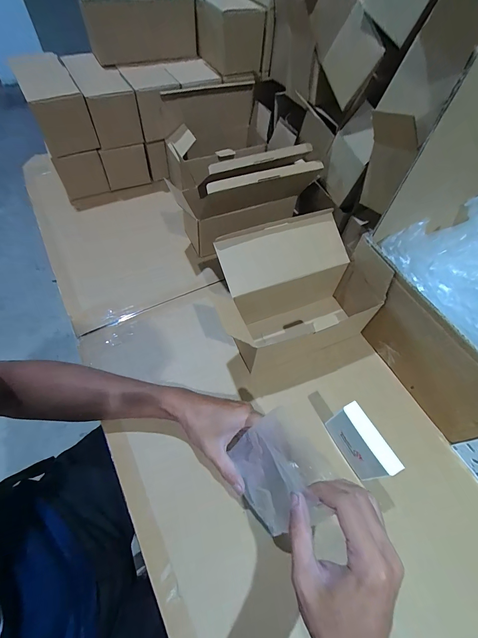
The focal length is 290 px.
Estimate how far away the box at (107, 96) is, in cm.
60.9
